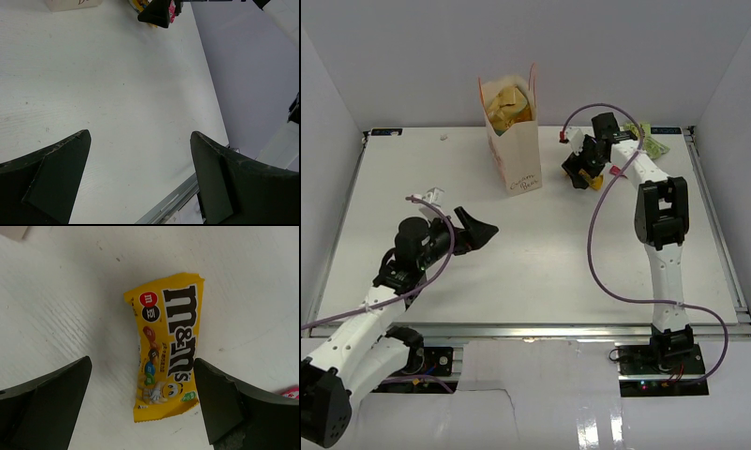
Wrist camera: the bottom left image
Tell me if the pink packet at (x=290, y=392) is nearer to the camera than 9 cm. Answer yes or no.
No
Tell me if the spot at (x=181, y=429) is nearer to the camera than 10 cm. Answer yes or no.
No
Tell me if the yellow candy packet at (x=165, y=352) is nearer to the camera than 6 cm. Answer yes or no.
No
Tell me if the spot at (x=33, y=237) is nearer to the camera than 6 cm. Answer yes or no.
No
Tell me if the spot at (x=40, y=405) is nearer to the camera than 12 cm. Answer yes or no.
Yes
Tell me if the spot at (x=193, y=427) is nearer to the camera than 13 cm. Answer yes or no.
No
